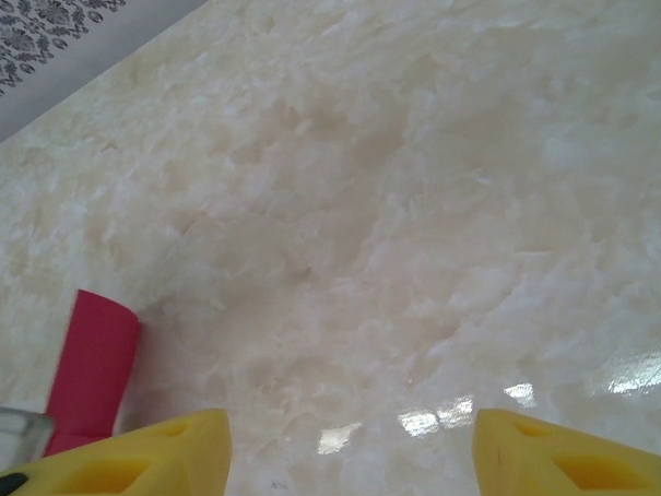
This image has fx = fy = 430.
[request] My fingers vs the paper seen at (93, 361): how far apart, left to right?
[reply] Just about 18.8cm to the left.
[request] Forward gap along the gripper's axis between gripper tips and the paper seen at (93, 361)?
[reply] I'd say 18.4cm.
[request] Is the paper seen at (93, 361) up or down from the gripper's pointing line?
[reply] It's down in the gripper's frame.
